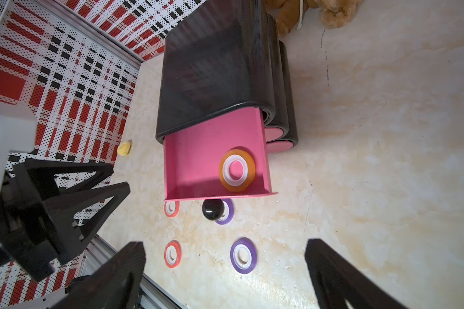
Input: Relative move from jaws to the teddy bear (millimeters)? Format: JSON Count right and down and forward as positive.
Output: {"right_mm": 209, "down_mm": -158, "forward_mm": 338}
